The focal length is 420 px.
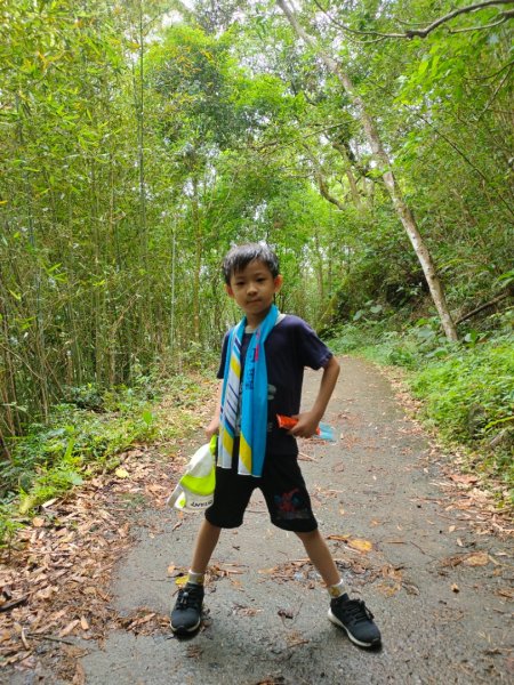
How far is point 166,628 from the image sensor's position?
1865 mm

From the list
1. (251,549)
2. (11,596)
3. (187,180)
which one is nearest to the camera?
(11,596)

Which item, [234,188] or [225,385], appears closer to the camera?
[225,385]

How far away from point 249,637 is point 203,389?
5224 millimetres

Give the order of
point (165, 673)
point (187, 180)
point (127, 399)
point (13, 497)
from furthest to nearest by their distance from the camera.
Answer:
point (187, 180) > point (127, 399) > point (13, 497) > point (165, 673)

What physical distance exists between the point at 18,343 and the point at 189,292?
560 centimetres

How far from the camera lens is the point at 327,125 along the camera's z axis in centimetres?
912

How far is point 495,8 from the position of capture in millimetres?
2789

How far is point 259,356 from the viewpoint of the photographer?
171 centimetres

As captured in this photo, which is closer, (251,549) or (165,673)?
(165,673)

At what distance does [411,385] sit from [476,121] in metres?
3.67

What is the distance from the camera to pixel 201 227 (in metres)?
9.46

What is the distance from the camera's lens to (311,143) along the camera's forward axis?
34.0 feet

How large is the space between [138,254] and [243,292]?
567 centimetres

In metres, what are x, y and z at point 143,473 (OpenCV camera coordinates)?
(-0.99, 1.14, 3.66)

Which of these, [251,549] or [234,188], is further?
[234,188]

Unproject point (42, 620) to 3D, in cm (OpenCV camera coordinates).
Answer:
(-98, 128, 193)

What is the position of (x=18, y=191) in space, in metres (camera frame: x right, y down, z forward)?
(-2.34, -1.49, 4.12)

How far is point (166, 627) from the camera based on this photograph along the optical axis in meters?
1.87

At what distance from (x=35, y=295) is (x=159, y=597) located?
10.9 feet

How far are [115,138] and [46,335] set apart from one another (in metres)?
2.69

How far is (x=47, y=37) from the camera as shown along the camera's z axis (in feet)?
9.98

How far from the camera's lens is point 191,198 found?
9109 millimetres
